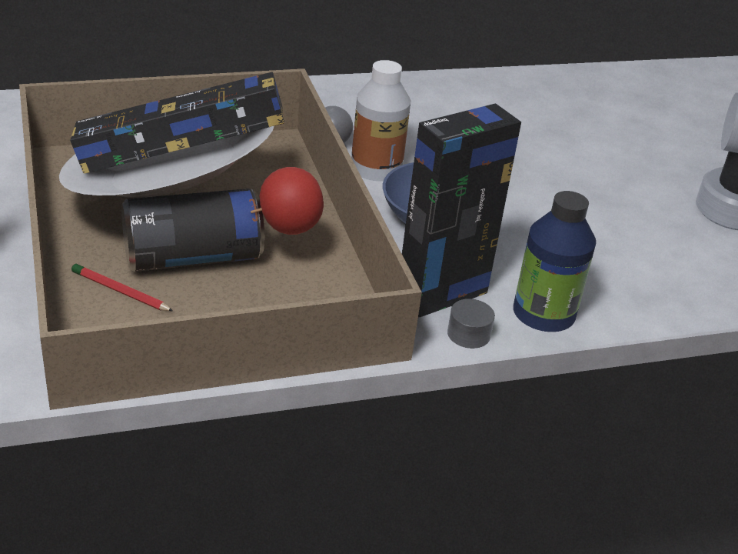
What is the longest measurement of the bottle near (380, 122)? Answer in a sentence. The physical length of the bottle near (380, 122) comes to roughly 0.127 m.
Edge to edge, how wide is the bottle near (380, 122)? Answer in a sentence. The real width of the bottle near (380, 122) is roughly 0.054 m.
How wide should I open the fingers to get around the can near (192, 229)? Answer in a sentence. The width of the can near (192, 229) is 0.065 m.
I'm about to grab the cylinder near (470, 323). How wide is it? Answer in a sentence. A gripper closing on the cylinder near (470, 323) needs an opening of about 0.037 m.
